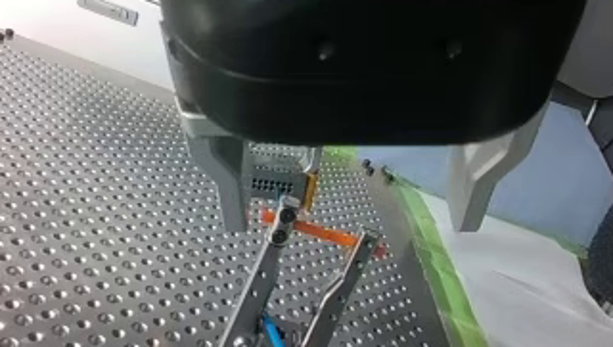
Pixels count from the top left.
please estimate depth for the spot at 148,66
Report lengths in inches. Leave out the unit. 49.1
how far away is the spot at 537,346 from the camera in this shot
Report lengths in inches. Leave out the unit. 21.1
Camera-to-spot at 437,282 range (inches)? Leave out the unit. 22.3
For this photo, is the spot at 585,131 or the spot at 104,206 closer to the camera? spot at 104,206
